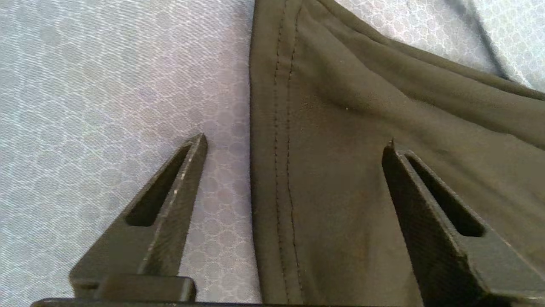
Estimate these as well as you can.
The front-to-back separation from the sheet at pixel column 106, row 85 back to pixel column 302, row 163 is twenty-two millimetres.
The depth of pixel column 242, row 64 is one hundred twenty millimetres.
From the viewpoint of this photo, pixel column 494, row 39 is one hundred seventy-six millimetres away.
